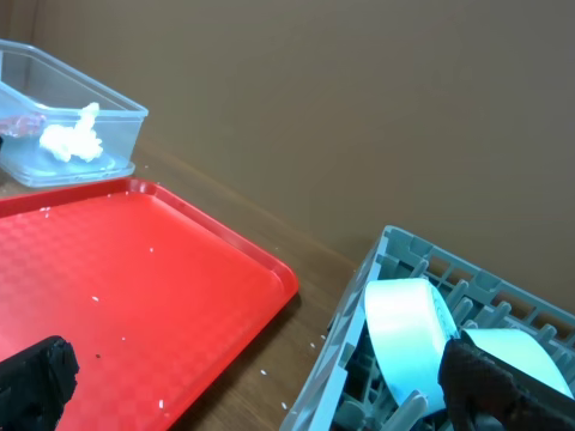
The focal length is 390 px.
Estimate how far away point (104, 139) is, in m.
0.545
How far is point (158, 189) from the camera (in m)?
0.575
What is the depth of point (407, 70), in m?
0.542
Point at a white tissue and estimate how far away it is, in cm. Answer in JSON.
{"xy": [66, 141], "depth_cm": 49.6}
